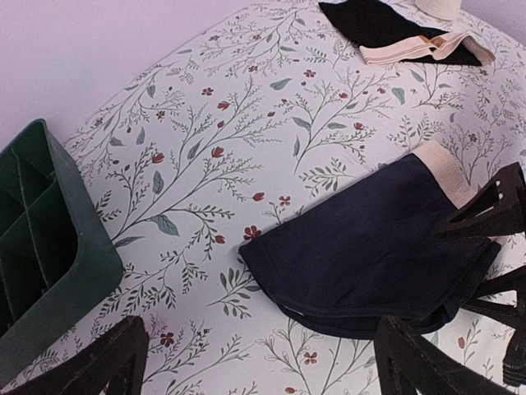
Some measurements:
[request] How far sideways must you move the gripper to be aligned with the fabric at (316, 263) (centimeters)?
[reply] right 4.7
[request] how far is the fabric at (316, 263) in front of gripper along the direction its pointing
Report lengths in centimeters. Number only.
[reply] 12.0
